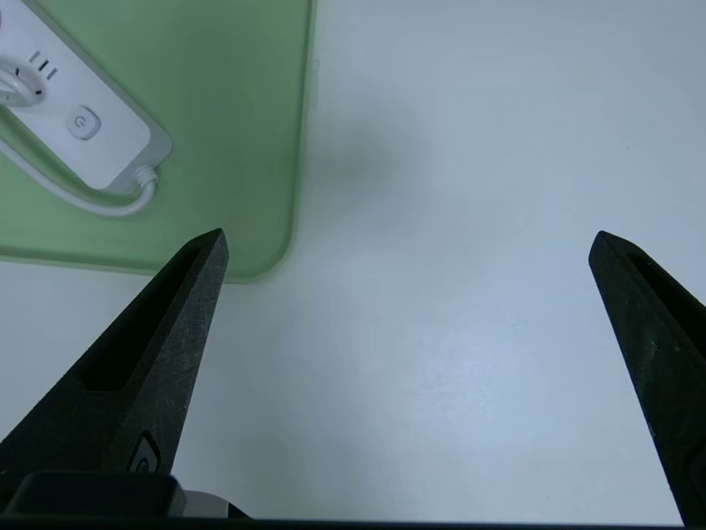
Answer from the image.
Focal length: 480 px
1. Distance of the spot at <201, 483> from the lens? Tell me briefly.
It's roughly 31.6 cm from the lens.
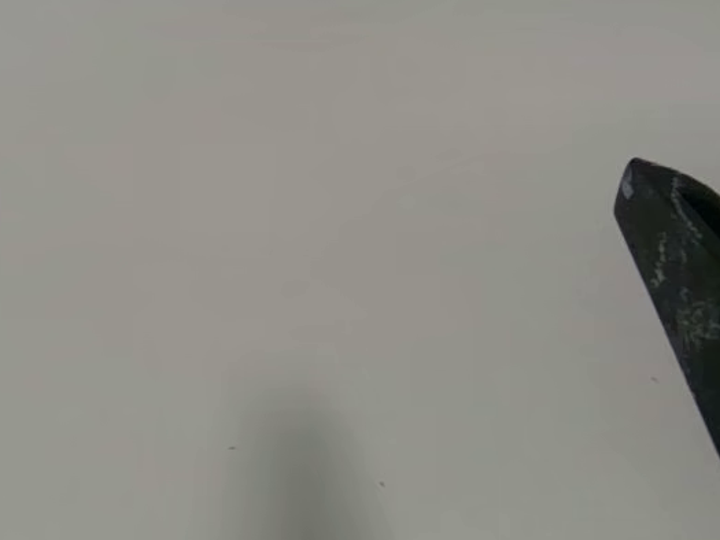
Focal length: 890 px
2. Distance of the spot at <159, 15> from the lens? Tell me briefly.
It's roughly 30.4 cm from the lens.
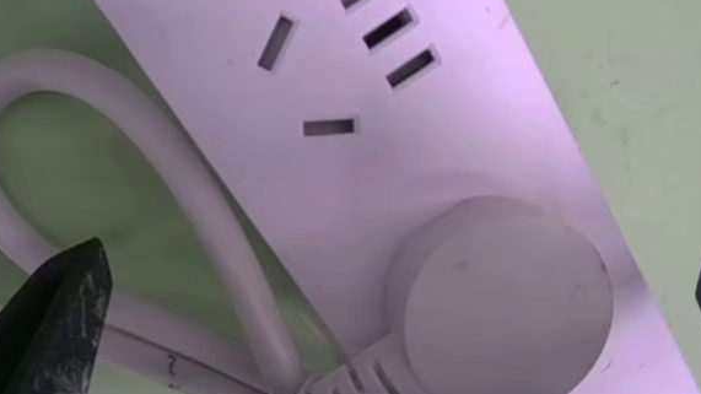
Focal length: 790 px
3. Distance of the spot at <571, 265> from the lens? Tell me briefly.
It's roughly 10.1 cm from the lens.
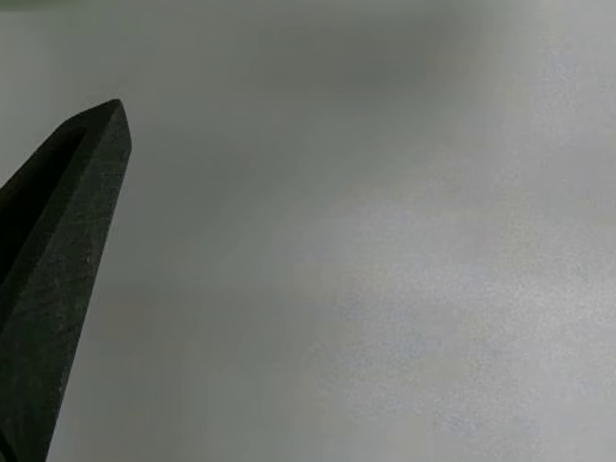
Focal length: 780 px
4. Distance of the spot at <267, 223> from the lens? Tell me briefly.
It's roughly 23.4 cm from the lens.
